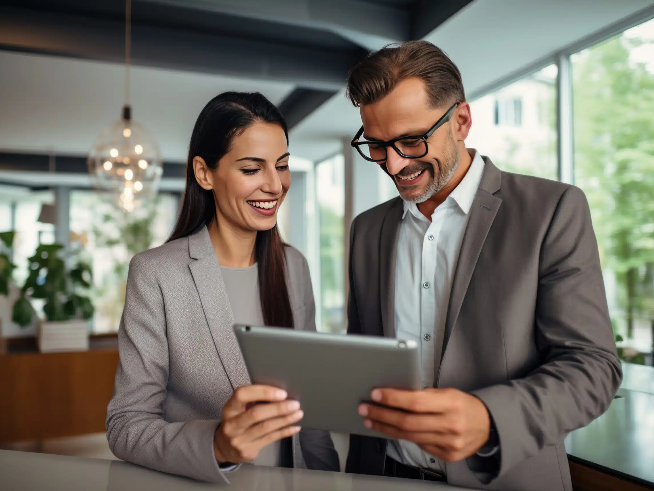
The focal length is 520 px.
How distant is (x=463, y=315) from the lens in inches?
51.7

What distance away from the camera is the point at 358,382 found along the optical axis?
95 cm

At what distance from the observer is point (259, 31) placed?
4.97 metres

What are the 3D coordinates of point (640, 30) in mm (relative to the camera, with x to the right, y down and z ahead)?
(2156, -1480, 3553)

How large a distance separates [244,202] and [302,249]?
28.2 ft

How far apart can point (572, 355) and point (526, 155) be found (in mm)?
3782

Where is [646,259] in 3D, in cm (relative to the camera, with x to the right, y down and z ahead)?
(223, 9, 361)

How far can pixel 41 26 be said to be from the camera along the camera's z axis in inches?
173

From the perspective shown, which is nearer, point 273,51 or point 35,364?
point 35,364

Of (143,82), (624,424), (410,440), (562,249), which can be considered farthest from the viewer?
(143,82)

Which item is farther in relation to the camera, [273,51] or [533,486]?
[273,51]

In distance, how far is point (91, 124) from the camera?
791 centimetres

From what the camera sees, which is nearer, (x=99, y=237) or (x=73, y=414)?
(x=73, y=414)

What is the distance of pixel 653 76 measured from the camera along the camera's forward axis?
3.45 m

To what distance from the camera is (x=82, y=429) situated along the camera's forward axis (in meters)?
4.11

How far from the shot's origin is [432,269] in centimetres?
145

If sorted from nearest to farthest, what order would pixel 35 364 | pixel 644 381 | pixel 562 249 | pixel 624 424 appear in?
1. pixel 562 249
2. pixel 624 424
3. pixel 644 381
4. pixel 35 364

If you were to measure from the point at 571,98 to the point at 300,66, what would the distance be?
8.28 ft

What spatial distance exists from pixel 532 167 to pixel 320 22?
217cm

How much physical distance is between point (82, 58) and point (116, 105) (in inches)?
103

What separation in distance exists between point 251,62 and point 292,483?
4642mm

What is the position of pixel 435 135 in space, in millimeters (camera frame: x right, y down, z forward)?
(293, -295, 1406)

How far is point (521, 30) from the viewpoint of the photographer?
3746 mm
